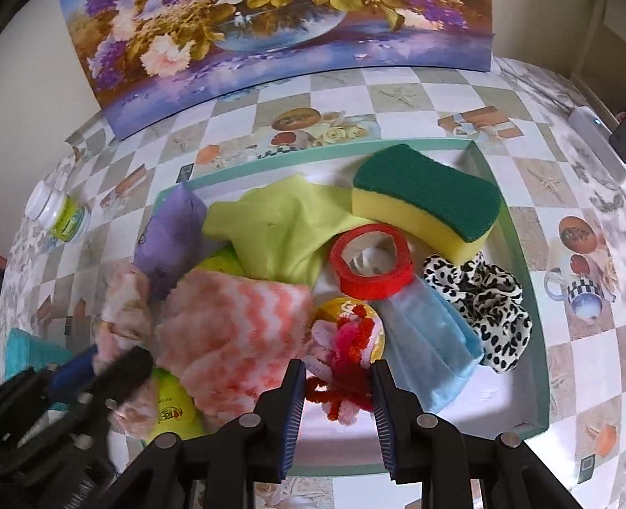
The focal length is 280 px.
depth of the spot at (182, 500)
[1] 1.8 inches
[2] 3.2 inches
[1] 1.8 inches
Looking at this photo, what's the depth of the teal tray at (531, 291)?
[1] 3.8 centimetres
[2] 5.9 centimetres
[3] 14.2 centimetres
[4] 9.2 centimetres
[3] 14.2 centimetres
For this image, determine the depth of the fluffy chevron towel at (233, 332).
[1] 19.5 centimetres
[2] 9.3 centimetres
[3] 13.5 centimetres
[3] 13.5 centimetres
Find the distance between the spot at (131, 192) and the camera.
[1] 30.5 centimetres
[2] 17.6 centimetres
[1] 30.5 centimetres
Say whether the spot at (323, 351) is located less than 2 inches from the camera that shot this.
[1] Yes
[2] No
[2] No
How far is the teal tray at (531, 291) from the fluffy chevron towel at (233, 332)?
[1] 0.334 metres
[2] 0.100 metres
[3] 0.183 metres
[3] 0.183 metres
